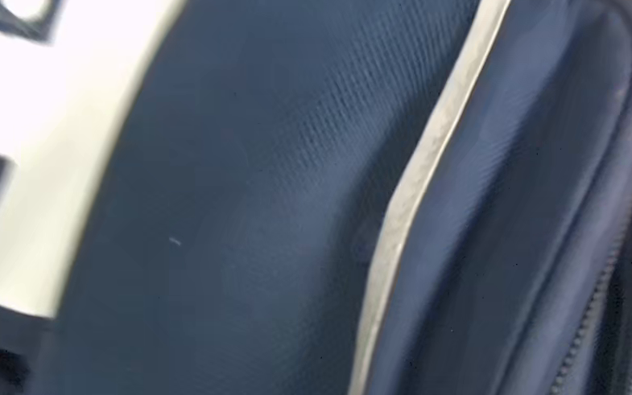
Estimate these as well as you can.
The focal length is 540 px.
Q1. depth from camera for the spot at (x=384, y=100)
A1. 0.136 meters from the camera.

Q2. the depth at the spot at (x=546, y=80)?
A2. 0.111 meters.

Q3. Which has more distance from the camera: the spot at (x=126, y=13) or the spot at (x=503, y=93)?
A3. I think the spot at (x=126, y=13).

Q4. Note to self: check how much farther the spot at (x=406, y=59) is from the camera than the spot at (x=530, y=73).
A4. Looks like 0.023 meters.

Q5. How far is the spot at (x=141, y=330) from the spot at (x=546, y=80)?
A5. I get 0.123 meters.

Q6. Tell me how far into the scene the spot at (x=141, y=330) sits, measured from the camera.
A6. 0.163 meters or so.

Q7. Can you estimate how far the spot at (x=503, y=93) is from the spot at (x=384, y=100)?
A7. ~0.032 meters

